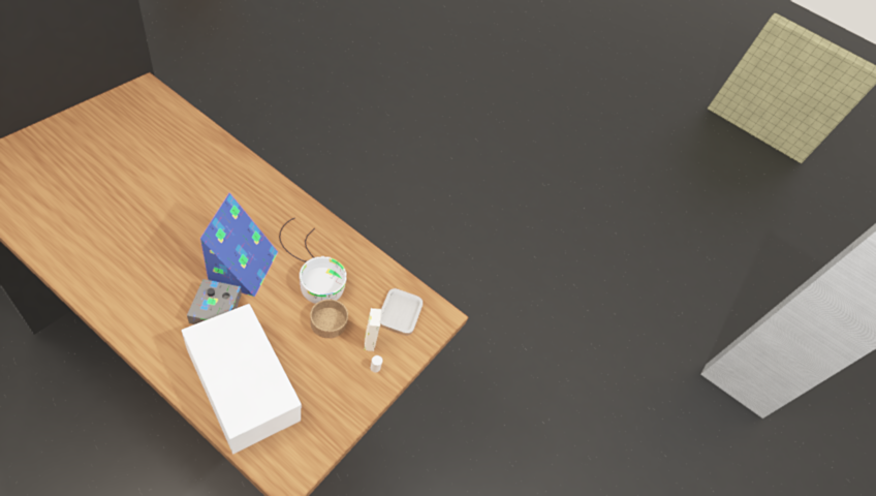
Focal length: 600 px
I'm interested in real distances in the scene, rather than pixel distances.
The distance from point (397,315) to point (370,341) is 0.107 m.
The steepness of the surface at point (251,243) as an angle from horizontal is 57°.
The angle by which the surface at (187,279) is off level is 0°.
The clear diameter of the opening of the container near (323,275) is 0.089 m.
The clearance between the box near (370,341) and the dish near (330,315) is 0.041 m.
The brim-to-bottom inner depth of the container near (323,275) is 0.034 m.
